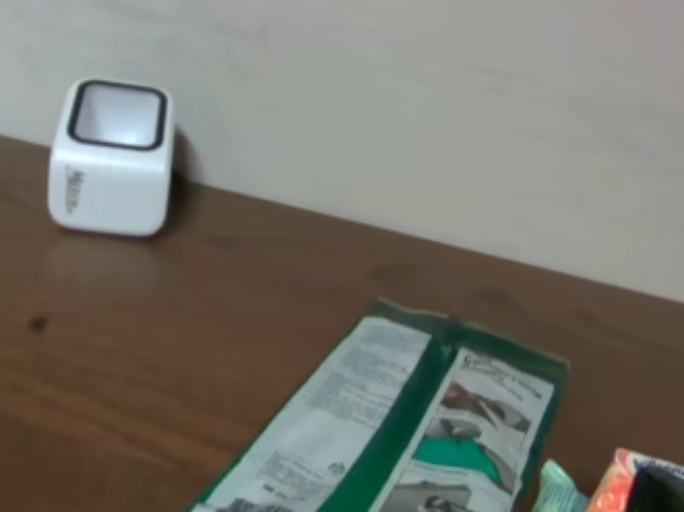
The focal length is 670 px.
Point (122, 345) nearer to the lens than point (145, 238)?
yes
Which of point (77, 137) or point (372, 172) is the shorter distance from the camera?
point (77, 137)
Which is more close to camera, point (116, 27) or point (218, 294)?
point (218, 294)
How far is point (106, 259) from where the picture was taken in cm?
47.3 cm
